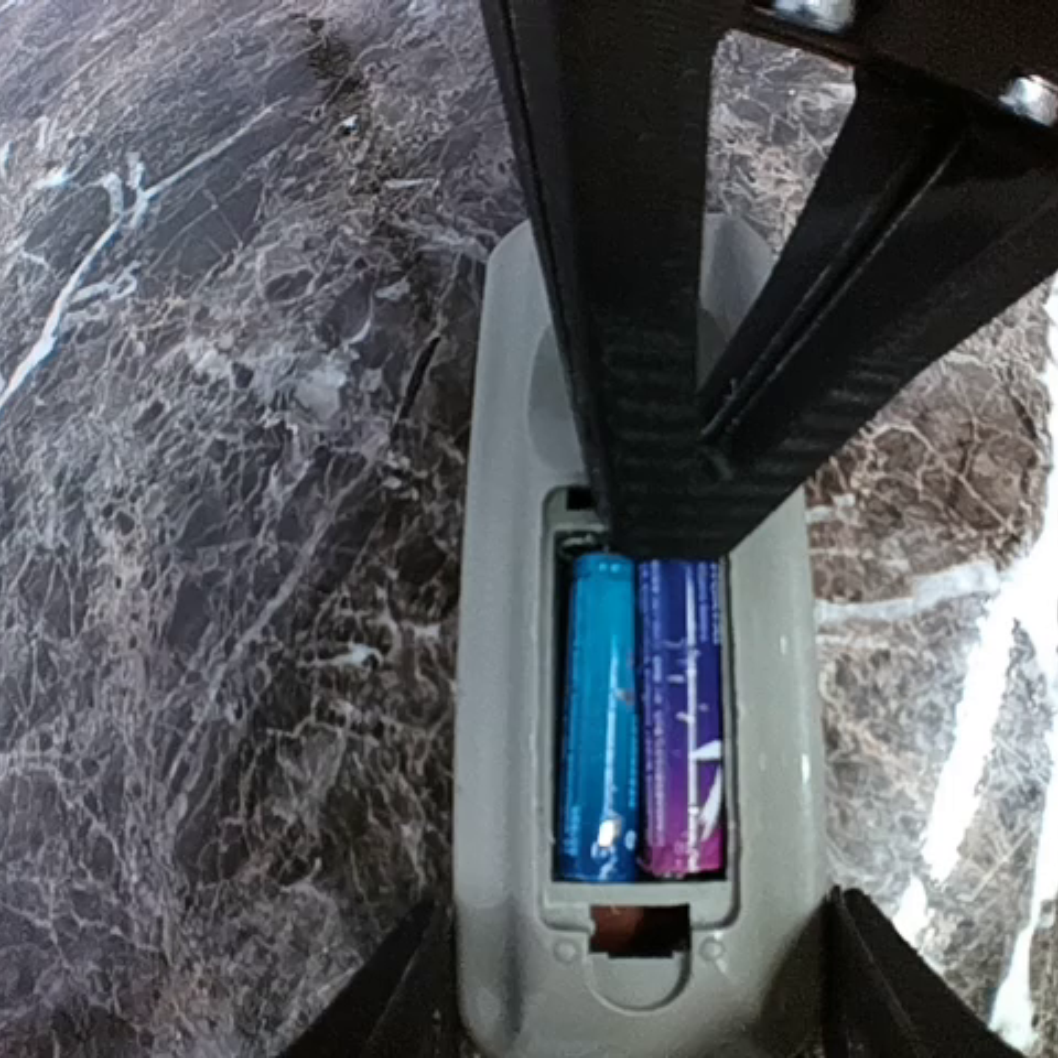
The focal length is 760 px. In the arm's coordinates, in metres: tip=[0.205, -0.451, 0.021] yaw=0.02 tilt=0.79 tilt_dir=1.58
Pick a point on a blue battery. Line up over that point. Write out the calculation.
Blue battery: at (596, 838)
Where the gripper would land: (642, 933)
Gap right in the picture: about -0.006 m
Gap up in the picture: about 0.013 m
Picture right, in the arm's axes = (cos(yaw), sin(yaw)) = (cos(0.02), sin(0.02)) = (1.000, 0.020)
Picture up, in the arm's axes = (-sin(yaw), cos(yaw)) = (-0.020, 1.000)
Move = gap right * picture right + gap up * picture up = -0.006 * (1.000, 0.020) + 0.013 * (-0.020, 1.000) = (-0.006, 0.013) m
Target = tip + move = (0.205, -0.451) + (-0.006, 0.013) = (0.199, -0.438) m
Length of the move = sqrt((-0.006)^2 + 0.013^2) = 0.014 m
Lined up already (within 0.02 m)? 0.014 < 0.02, so yes
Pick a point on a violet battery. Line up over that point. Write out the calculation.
Violet battery: at (679, 594)
Where the gripper would land: (642, 933)
Gap right in the picture: about 0.005 m
Gap up in the picture: about 0.044 m
Picture right, in the arm's axes = (cos(yaw), sin(yaw)) = (cos(0.02), sin(0.02)) = (1.000, 0.020)
Picture up, in the arm's axes = (-sin(yaw), cos(yaw)) = (-0.020, 1.000)
Move = gap right * picture right + gap up * picture up = 0.005 * (1.000, 0.020) + 0.044 * (-0.020, 1.000) = (0.004, 0.044) m
Target = tip + move = (0.205, -0.451) + (0.004, 0.044) = (0.209, -0.407) m
Length of the move = sqrt(0.004^2 + 0.044^2) = 0.044 m
Lined up already (within 0.02 m)? 0.044 >= 0.02, so no
